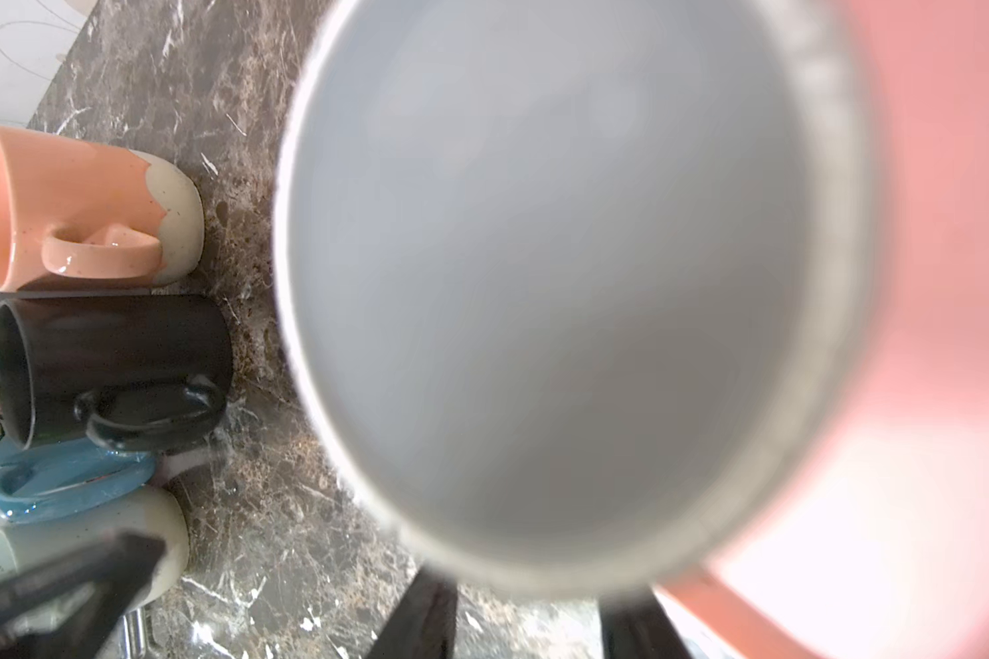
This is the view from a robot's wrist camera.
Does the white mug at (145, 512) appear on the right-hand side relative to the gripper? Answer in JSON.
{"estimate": false}

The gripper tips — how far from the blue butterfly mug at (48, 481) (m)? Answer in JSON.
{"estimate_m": 0.369}

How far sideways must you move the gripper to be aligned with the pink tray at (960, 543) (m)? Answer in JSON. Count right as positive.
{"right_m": 0.114}

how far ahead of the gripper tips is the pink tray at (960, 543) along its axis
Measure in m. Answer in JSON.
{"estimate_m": 0.016}

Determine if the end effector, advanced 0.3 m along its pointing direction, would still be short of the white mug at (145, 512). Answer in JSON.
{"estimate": false}

